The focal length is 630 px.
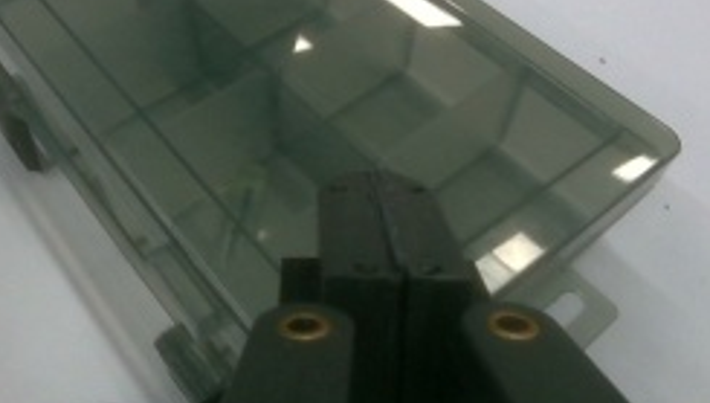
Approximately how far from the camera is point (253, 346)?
0.228ft

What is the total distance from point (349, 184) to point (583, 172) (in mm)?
88

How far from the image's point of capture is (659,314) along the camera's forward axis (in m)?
0.202

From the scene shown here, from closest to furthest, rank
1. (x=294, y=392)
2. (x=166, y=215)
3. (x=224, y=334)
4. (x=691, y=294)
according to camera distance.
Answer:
(x=294, y=392) → (x=224, y=334) → (x=166, y=215) → (x=691, y=294)

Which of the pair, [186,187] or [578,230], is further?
[186,187]

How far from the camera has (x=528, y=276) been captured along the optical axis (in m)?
0.160

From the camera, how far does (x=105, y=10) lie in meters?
0.210

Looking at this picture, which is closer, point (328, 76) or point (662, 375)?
point (662, 375)

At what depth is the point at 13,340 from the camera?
18.4 cm

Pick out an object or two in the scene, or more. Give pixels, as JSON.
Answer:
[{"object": "box", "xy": [279, 76]}]

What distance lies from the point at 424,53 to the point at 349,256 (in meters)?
0.158

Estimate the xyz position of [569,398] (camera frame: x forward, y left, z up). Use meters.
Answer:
(0.063, -0.021, -0.019)

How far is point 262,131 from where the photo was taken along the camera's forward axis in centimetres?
21.0

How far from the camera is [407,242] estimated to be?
0.298ft

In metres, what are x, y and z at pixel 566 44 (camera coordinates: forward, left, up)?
(0.265, -0.087, 0.065)

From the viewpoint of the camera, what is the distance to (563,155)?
186 mm

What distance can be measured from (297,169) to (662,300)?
124 mm

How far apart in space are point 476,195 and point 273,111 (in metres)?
0.075
